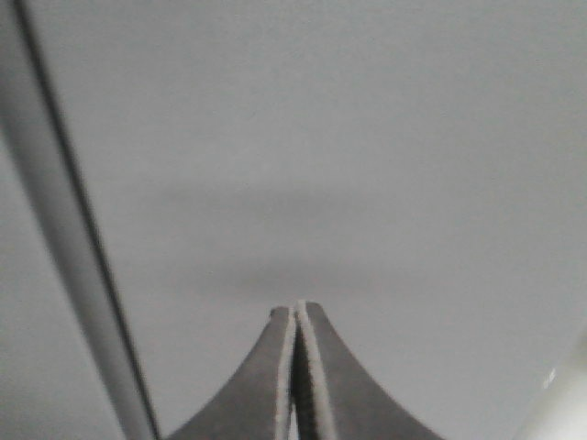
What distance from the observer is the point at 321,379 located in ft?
0.257

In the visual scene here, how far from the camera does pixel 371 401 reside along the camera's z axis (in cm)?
7.1

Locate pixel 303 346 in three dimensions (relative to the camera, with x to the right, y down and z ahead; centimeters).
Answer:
(0.1, 2.8, 9.2)

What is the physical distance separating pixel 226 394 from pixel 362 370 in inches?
0.98

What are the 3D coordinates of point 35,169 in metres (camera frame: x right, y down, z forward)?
(-0.106, -0.017, 0.183)

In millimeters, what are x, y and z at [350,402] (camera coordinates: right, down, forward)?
(8, 30, 71)

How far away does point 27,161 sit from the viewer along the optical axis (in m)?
0.180

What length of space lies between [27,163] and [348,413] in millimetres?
168

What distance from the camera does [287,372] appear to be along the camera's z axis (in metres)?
0.083

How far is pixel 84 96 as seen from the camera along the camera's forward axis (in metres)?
0.161

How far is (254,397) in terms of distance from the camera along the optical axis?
2.86 inches

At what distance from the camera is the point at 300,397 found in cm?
9.1

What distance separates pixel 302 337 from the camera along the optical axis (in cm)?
9.5

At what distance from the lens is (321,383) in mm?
77
